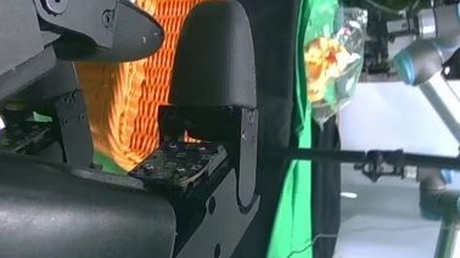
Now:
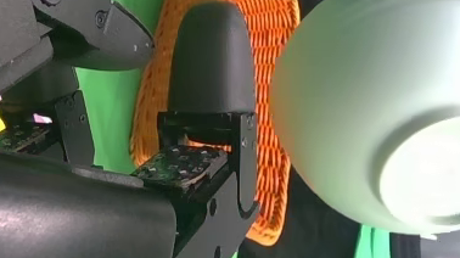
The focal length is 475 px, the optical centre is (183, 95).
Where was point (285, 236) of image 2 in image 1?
hidden
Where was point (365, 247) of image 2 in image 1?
[287, 204]
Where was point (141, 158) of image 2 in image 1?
hidden
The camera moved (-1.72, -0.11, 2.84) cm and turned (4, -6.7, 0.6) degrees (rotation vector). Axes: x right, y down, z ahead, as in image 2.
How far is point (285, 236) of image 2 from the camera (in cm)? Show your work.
In image 1: hidden, so can't triangulate
Depth ≈ 89.6 cm
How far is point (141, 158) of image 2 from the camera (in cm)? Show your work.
In image 1: hidden, so can't triangulate
Depth ≈ 37.5 cm
